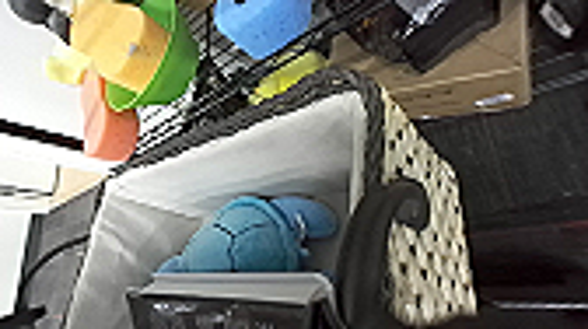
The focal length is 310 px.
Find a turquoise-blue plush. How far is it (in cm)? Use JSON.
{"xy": [260, 26], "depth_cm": 35.3}
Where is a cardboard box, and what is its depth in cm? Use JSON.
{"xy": [477, 82], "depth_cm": 46.3}
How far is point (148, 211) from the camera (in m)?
0.413
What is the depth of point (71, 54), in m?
0.651
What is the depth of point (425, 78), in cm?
49.8
